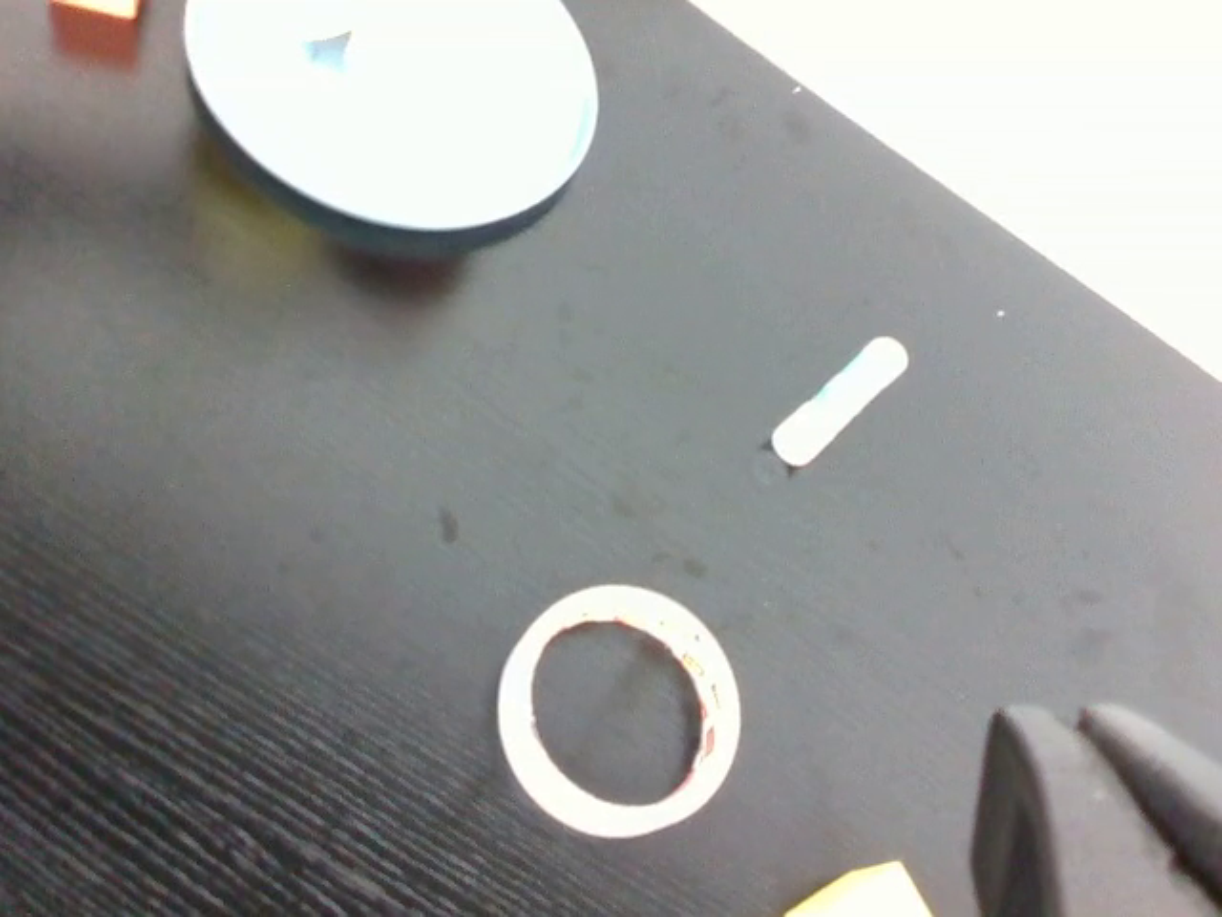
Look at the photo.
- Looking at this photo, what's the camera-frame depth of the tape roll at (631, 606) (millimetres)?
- Close to 452 mm.
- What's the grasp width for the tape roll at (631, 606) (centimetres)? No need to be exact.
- 9 cm, roughly.
